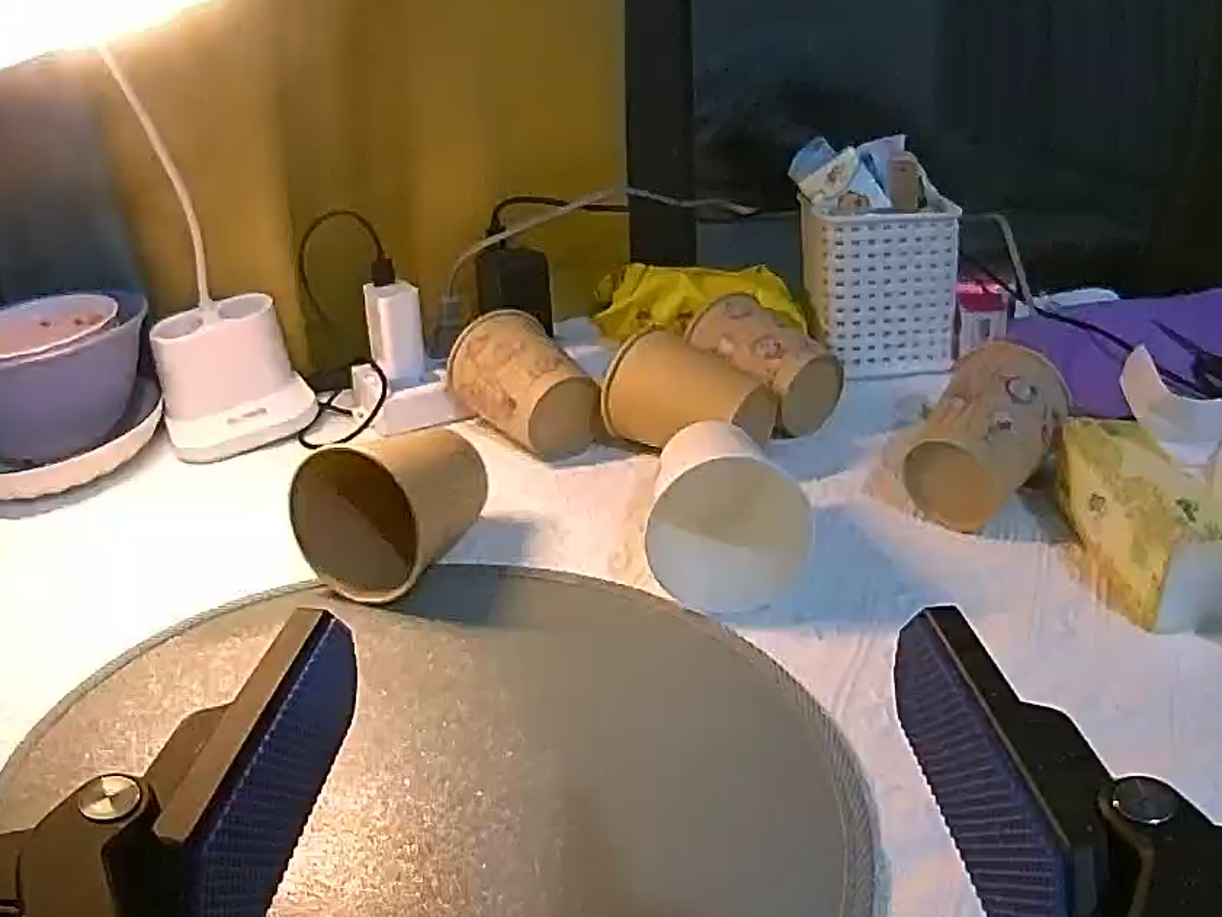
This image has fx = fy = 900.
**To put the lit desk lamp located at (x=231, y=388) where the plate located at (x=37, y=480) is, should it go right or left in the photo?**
left

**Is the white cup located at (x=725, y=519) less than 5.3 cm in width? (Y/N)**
N

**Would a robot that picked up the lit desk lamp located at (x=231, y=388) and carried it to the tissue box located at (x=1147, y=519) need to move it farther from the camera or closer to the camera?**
closer

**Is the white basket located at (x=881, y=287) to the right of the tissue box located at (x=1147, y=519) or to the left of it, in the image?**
left

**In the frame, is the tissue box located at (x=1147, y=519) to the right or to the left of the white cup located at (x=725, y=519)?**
right

